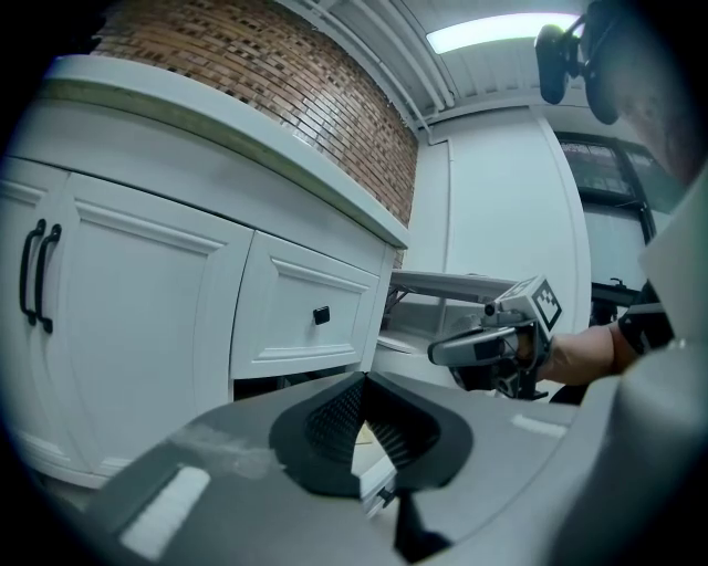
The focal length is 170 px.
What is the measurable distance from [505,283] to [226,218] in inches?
27.09

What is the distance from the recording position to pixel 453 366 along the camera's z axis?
6.45 inches

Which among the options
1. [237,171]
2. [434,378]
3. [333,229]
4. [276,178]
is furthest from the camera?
[434,378]

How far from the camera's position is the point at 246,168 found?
0.577ft

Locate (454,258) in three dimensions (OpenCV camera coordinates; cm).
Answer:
(64.9, -18.5, 102.3)

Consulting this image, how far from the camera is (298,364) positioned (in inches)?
10.86

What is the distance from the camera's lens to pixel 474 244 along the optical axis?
95.2cm

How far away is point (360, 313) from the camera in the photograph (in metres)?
0.37

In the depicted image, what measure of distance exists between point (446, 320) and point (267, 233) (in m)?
1.07

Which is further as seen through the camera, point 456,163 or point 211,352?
point 456,163

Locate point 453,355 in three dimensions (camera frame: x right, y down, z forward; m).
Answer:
(0.106, 0.078, 0.163)

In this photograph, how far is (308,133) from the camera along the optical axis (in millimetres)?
620

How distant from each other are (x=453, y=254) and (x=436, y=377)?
0.80 m

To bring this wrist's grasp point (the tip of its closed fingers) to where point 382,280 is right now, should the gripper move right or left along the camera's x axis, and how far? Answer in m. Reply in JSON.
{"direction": "right", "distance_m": 0.054}

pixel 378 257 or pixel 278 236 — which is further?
pixel 378 257

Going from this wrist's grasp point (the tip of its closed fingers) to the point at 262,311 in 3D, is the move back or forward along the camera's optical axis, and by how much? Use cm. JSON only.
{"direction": "forward", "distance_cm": 11.6}

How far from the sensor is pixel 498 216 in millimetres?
866

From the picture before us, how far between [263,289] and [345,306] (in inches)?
6.55

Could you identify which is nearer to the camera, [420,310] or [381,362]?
[381,362]

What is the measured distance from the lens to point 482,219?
931 mm

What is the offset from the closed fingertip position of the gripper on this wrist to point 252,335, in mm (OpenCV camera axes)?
(-161, 20, 107)

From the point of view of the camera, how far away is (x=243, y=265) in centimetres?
19.9

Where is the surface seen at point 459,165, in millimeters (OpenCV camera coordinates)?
(831, -982, 1060)

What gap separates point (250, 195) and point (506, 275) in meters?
1.21

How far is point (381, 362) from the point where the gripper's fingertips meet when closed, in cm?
64.3

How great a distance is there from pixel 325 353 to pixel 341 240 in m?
0.23

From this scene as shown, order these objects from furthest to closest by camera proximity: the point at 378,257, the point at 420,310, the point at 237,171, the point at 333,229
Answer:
the point at 420,310, the point at 378,257, the point at 333,229, the point at 237,171
